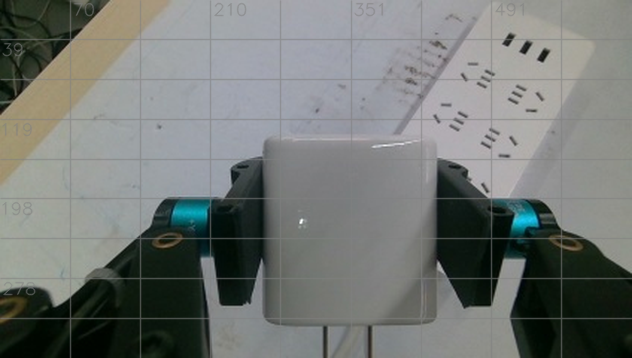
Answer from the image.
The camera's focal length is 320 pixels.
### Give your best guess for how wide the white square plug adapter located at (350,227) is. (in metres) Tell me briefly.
About 0.047 m.

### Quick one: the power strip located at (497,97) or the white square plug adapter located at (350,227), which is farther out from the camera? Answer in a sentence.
The power strip is farther.

